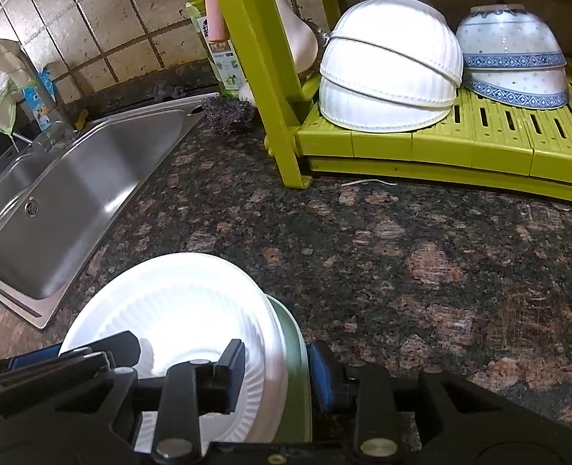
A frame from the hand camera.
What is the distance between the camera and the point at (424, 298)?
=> 22.2 cm.
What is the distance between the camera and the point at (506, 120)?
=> 24.9 cm.
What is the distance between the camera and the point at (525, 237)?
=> 22.9 cm.
